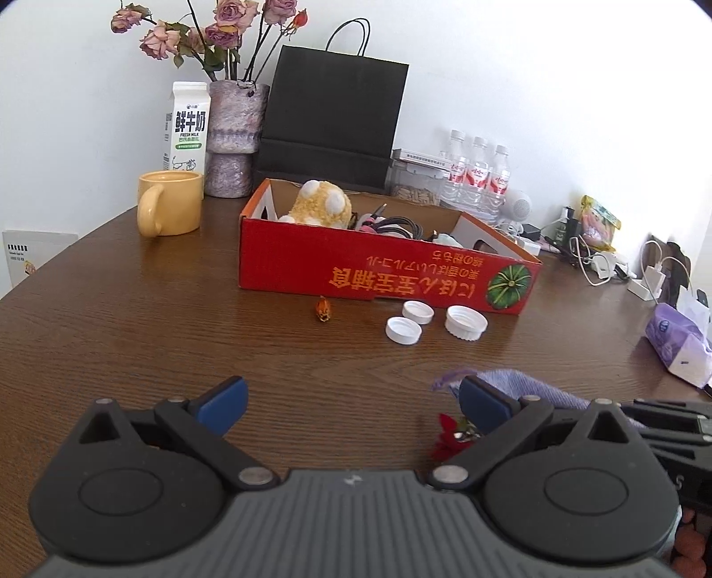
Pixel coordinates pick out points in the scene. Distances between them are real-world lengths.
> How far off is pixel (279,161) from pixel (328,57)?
9 inches
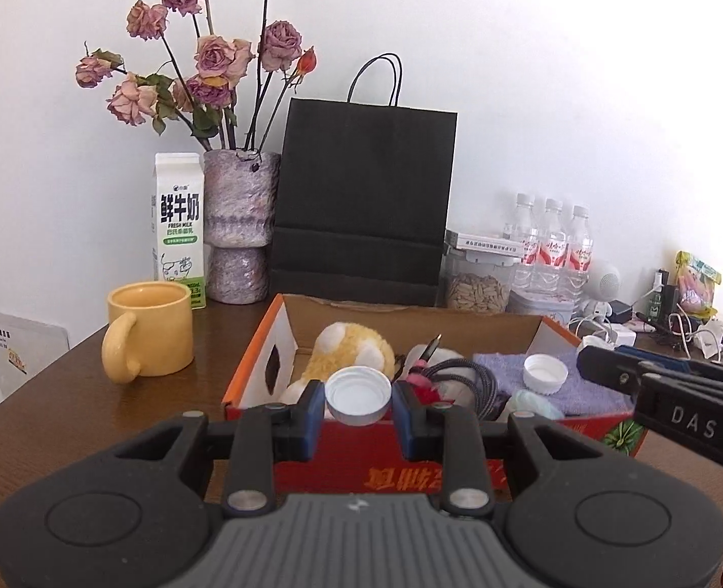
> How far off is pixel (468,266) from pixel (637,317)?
19 inches
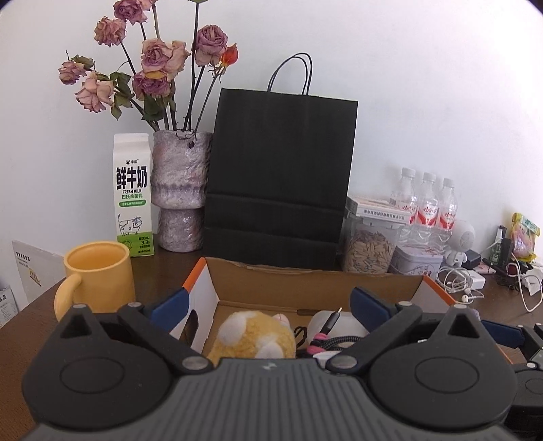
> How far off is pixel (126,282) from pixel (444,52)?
33 inches
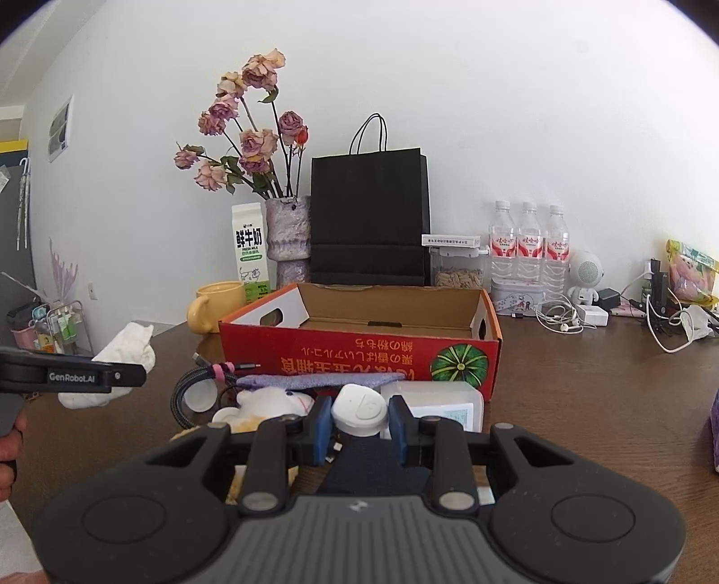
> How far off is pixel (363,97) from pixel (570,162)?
21 inches
